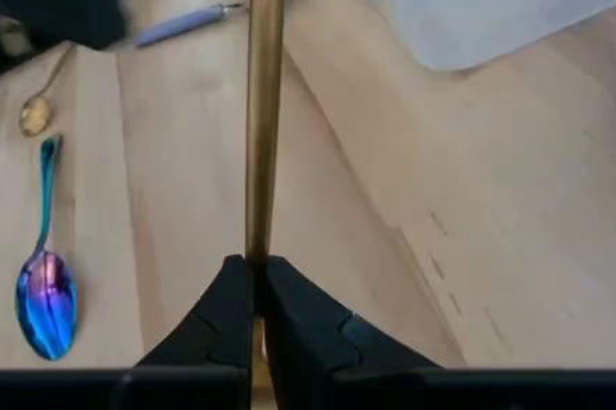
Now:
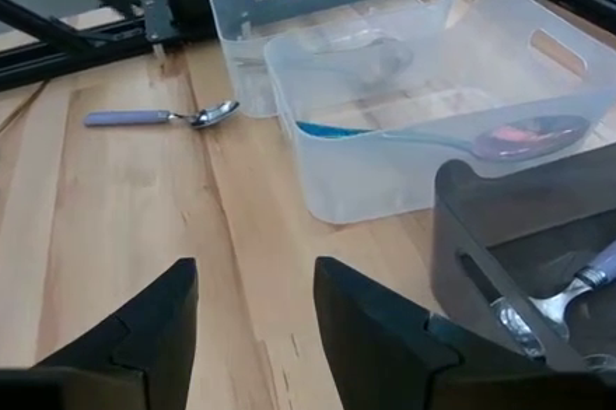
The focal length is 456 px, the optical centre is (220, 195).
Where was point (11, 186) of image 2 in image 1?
[76, 129]
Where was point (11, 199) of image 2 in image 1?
[79, 141]
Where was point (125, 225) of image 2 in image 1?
[202, 137]
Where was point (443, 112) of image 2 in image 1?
out of view
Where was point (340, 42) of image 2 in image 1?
out of view
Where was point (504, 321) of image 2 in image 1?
out of view
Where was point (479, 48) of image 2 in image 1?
out of view
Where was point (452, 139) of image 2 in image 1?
out of view
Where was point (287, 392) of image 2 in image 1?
[444, 280]
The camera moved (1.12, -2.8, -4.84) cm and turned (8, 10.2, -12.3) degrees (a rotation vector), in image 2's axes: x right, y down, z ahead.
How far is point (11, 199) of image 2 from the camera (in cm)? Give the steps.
Match in image 1: (79, 141)
Lens distortion: small
Corrected for the turn = (79, 141) rotated by (-8, -10.2, 12.3) degrees = (-4, 163)
Parallax in y = 163 - 199 = -36 px
Pixels from centre = 163 - 195 = -32 px
Depth = (focal length * move down - pixels from centre * move ahead) / parallax = (456 * (-2.8) - (-32) * (-4.84)) / (-36) = (-1276.8 - 154.88) / (-36) = -1431.68 / (-36) = 39.8 cm
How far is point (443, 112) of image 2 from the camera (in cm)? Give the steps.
Match in image 1: out of view, so can't triangulate
Estimated depth ~ 38.1 cm
